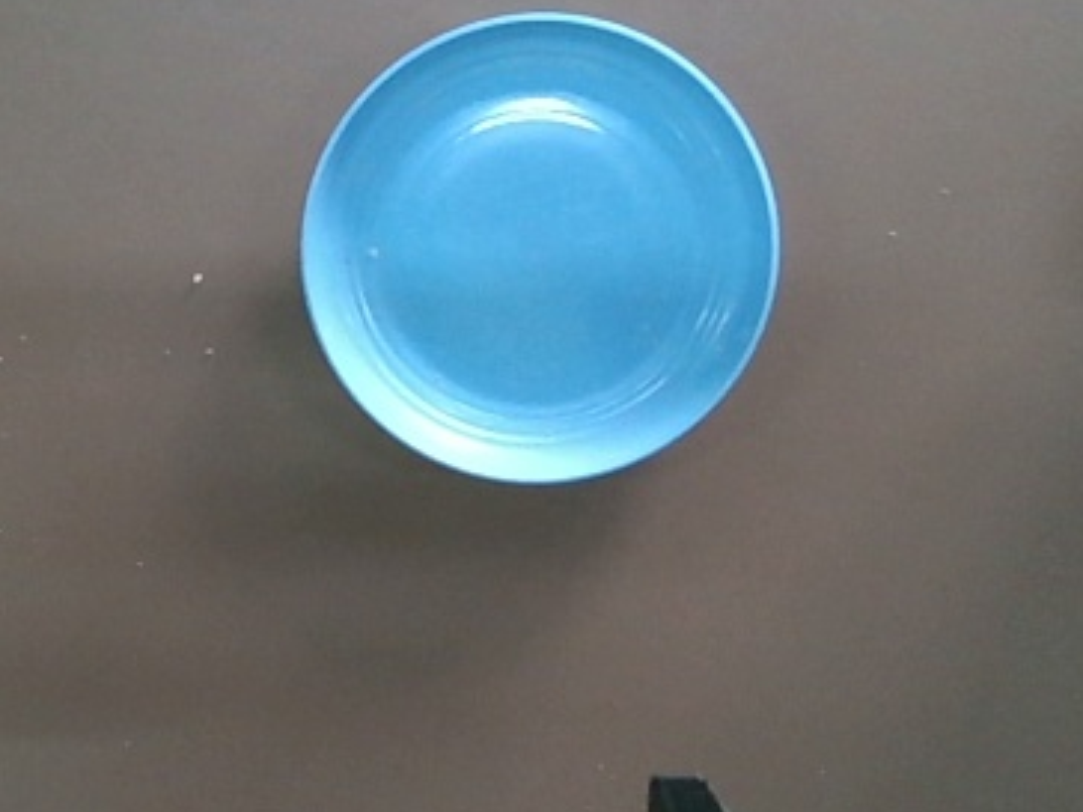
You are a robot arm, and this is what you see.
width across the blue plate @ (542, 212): 19.8 centimeters
